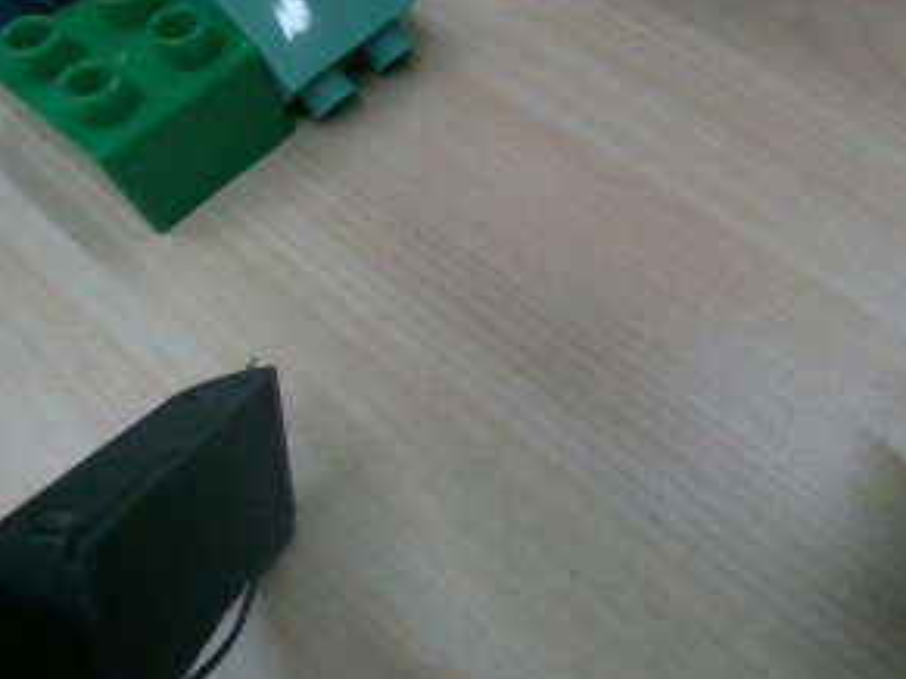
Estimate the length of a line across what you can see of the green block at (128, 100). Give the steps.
True size ≈ 3.0 cm
Endpoints: (81, 151), (211, 13)
Size in pixels = √((211 - 81)² + (151 - 13)²) = 190 px
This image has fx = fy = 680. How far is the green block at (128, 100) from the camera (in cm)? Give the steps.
Distance = focal length · true size / size in pixels = 680 · 3.0 / 190 = 10.7 cm
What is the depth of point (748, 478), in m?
0.099
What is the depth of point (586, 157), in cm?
12.7
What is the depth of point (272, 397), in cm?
7.7
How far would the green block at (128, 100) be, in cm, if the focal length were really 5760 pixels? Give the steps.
Distance = focal length · true size / size in pixels = 5760 · 3.0 / 190 = 90.9 cm
